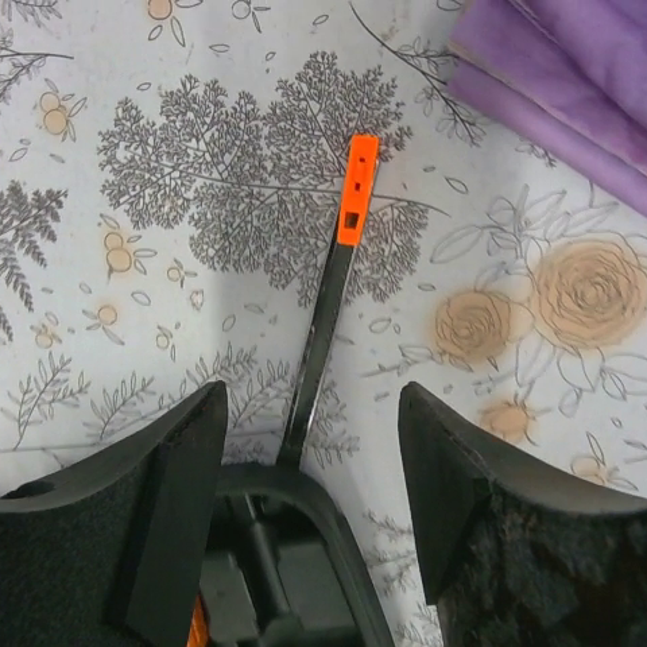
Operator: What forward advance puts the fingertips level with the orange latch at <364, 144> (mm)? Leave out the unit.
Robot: 84
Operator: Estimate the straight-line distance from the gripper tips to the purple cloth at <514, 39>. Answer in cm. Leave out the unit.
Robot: 12.5
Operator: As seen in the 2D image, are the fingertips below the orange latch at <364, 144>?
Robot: yes
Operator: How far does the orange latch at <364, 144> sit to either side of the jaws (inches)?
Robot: 0.7 right
